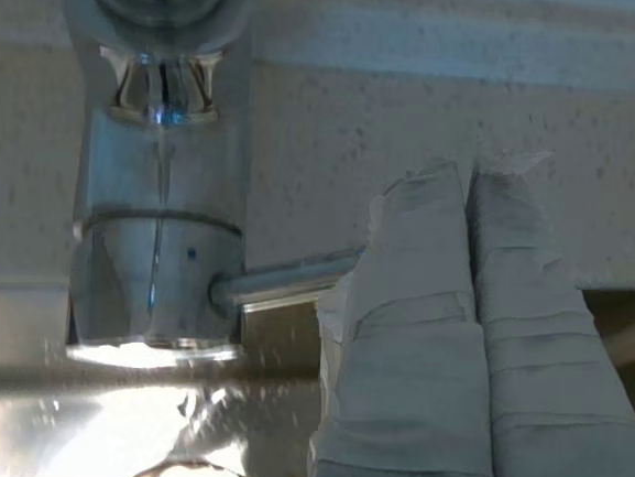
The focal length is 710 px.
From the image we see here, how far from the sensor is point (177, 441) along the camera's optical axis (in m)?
0.449

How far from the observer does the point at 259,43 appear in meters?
0.276

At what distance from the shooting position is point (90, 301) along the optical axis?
19.6 cm

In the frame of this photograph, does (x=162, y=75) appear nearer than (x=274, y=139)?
Yes

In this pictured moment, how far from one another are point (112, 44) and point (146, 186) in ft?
0.130

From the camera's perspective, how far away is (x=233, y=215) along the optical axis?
8.05 inches

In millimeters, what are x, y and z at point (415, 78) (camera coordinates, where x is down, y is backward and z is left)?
(-68, -296, -42)

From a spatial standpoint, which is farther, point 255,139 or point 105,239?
point 255,139

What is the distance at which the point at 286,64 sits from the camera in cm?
28.6

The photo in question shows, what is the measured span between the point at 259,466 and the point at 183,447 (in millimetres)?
48

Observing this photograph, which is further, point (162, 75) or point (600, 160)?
point (600, 160)

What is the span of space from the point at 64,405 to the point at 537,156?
1.042 ft

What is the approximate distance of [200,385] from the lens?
45.9cm

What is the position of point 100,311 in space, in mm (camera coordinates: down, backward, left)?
(19, -195, 57)

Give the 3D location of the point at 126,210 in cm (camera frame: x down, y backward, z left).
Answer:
(-0.8, -19.6, 5.1)

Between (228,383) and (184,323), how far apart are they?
0.278m

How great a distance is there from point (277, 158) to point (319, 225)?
3.1cm

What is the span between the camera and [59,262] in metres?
0.260

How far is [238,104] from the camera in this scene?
0.688ft

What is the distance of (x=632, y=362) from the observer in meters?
0.391

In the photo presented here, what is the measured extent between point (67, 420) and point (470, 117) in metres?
0.305
